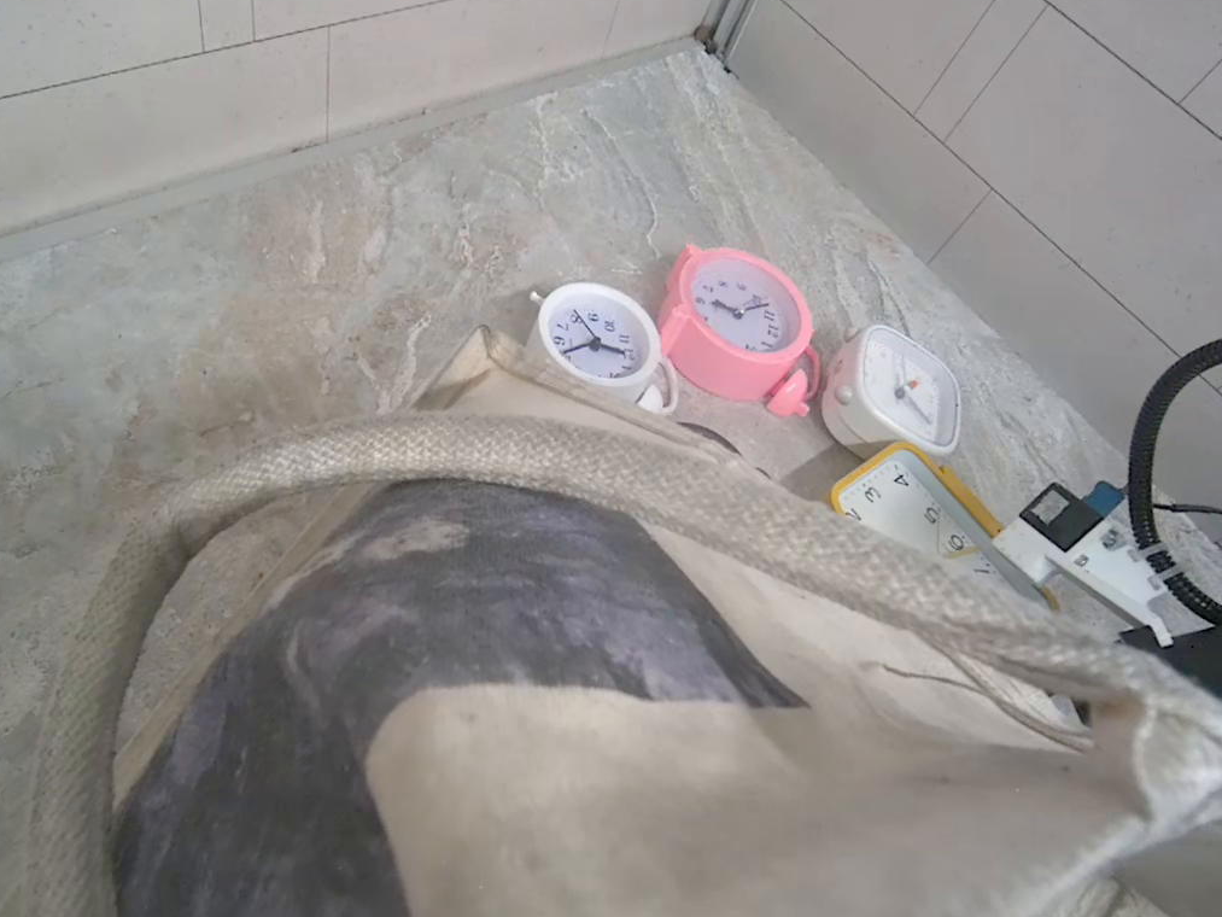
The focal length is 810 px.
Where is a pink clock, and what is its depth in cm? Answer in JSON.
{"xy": [732, 326], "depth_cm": 58.6}
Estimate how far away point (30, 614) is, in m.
0.405
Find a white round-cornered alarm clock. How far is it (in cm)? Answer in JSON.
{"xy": [893, 391], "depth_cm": 58.1}
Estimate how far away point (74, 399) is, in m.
0.466
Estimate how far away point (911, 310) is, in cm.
68.1
